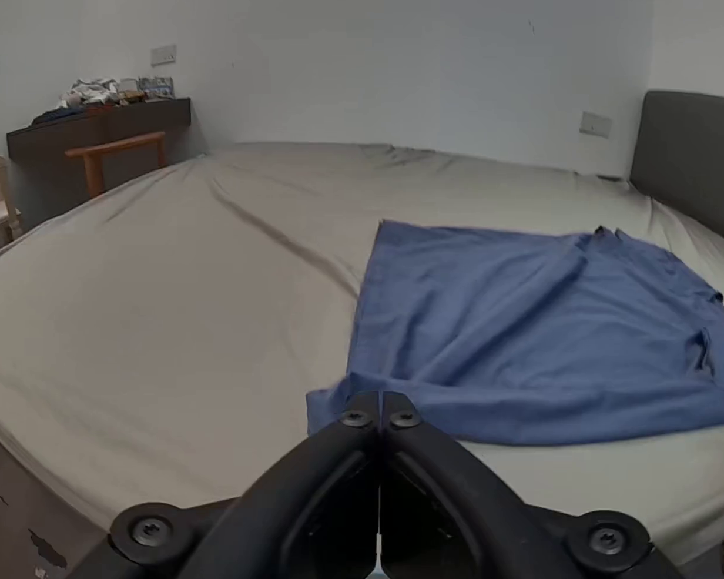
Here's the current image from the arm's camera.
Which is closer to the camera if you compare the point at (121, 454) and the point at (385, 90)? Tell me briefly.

That would be the point at (121, 454).

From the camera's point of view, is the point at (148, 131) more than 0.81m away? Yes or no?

Yes

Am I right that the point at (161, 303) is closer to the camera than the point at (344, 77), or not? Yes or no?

Yes

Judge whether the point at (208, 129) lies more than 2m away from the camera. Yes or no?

No

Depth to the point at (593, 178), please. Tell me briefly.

Its depth is about 1.24m.

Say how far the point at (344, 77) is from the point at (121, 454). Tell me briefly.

It comes to 1.49m.

